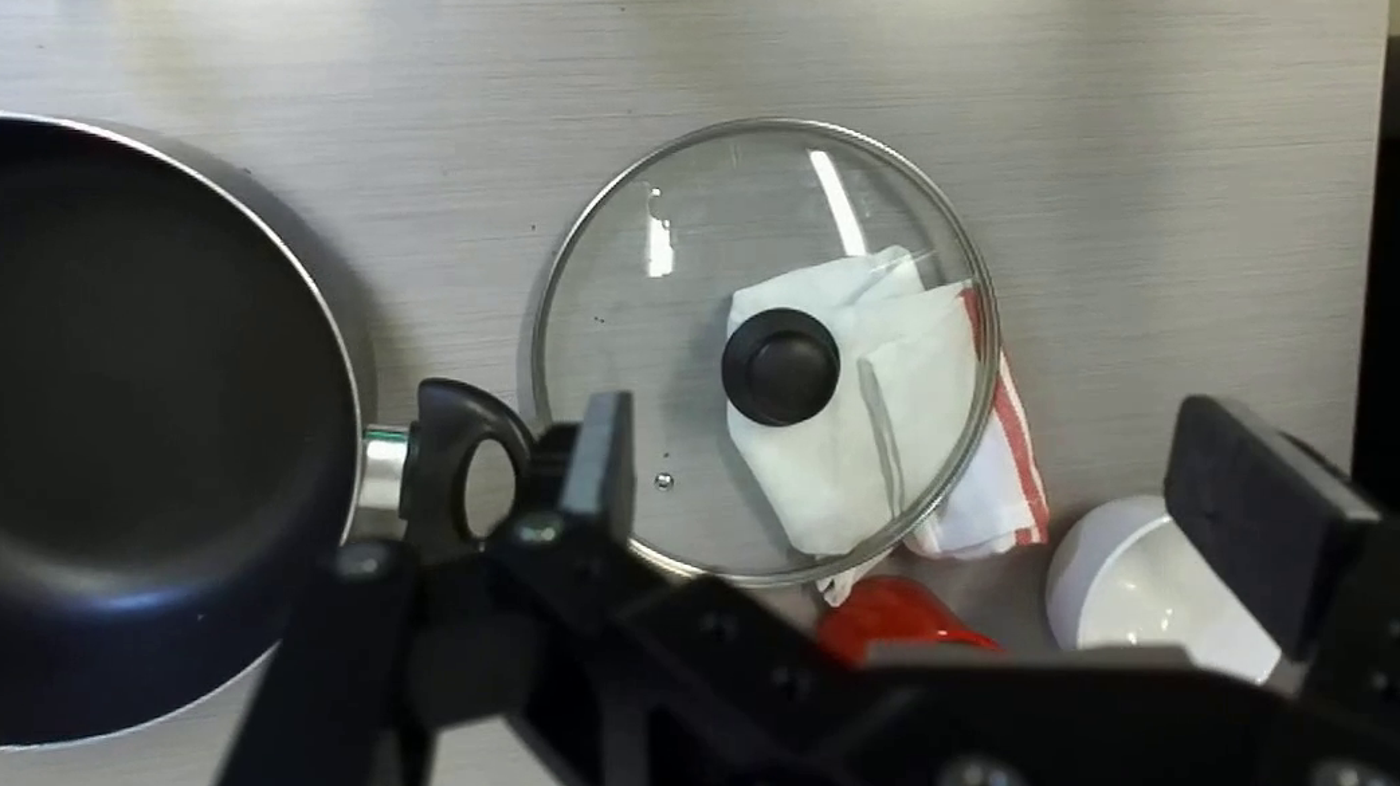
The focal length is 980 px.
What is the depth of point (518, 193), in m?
0.492
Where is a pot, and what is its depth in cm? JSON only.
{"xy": [95, 372], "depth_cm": 46.8}
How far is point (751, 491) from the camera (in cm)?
54.4
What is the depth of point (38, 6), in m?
0.436
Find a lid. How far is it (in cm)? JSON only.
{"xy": [659, 331], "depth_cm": 51.8}
